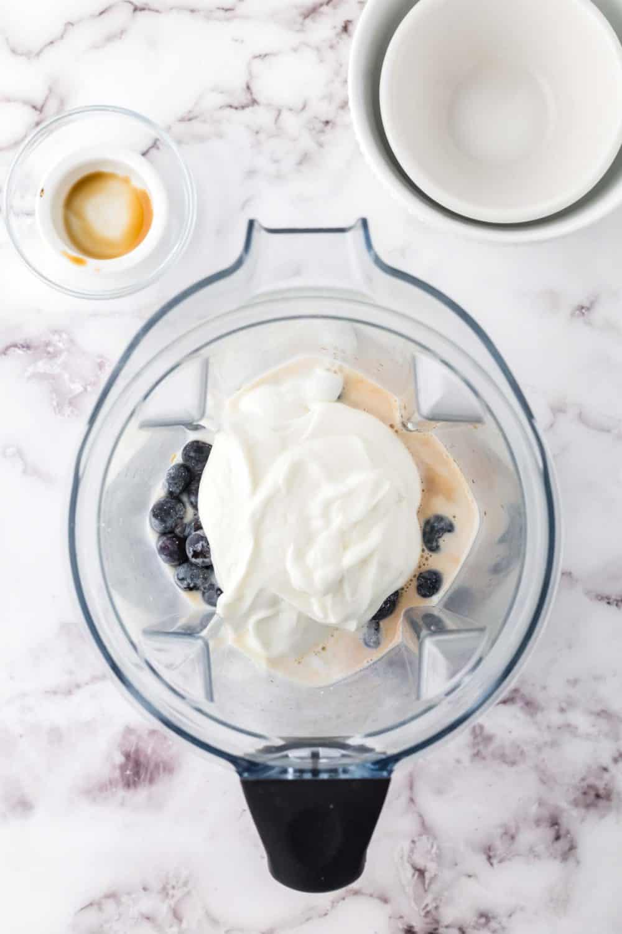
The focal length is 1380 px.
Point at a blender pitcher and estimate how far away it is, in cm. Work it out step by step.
Pixel: (437, 646)
Opposite edges: (307, 230), (321, 888)
Apparent size = √((321 - 307)² + (888 - 230)²) = 658 px
Real size ≈ 26.0 cm
Distance from the camera = focal length × real size / apparent size = 1380 × 26.0 / 658 = 54.5 cm
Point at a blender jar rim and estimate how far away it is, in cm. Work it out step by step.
Pixel: (252, 306)
Opposite edges: (255, 224), (394, 762)
Apparent size = √((394 - 255)² + (762 - 224)²) = 556 px
Real size ≈ 21.0 cm
Distance from the camera = focal length × real size / apparent size = 1380 × 21.0 / 556 = 52.1 cm
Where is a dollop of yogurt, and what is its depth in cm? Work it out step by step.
Pixel: (305, 512)
Opposite edges: (297, 655), (310, 366)
Apparent size = √((310 - 297)² + (655 - 366)²) = 289 px
Real size ≈ 10.9 cm
Distance from the camera = focal length × real size / apparent size = 1380 × 10.9 / 289 = 52.0 cm
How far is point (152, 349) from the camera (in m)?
0.551
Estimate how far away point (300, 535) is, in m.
0.514
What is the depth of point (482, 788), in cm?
60.6
